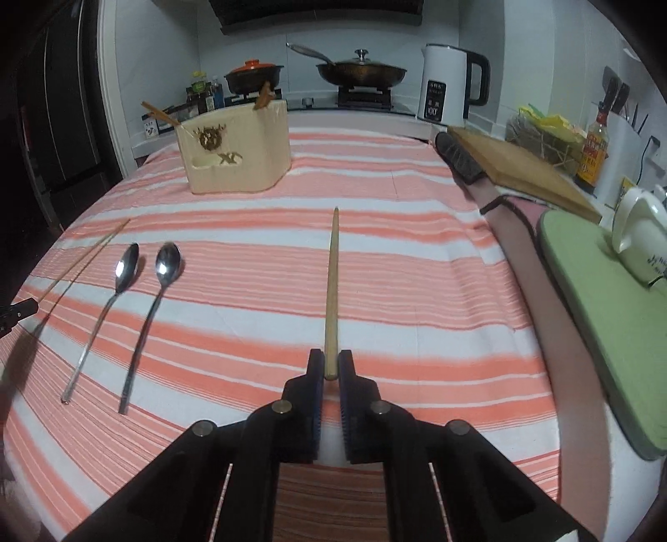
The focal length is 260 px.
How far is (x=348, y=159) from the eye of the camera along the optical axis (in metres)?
0.436

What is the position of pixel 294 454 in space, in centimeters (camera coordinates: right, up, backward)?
(-1.0, -4.8, -6.2)

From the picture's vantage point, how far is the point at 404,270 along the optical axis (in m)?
0.230

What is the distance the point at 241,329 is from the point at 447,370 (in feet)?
0.512

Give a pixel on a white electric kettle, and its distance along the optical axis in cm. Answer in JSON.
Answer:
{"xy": [448, 86], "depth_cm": 44.3}

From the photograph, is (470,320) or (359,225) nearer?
(470,320)

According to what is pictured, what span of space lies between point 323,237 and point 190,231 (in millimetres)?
174

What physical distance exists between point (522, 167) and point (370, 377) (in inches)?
14.50

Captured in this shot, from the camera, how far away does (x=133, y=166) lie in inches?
27.01

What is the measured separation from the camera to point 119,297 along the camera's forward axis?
0.699ft

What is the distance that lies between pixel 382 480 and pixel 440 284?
0.168 metres

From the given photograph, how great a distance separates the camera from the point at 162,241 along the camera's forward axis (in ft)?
0.915

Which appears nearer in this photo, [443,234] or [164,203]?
[443,234]

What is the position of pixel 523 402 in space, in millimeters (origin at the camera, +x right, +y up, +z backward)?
(136, -80, -127)

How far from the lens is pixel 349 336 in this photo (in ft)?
0.605

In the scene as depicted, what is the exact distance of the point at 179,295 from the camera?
21.6 cm

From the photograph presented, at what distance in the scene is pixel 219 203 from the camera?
1.109ft

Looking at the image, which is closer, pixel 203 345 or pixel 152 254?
pixel 203 345
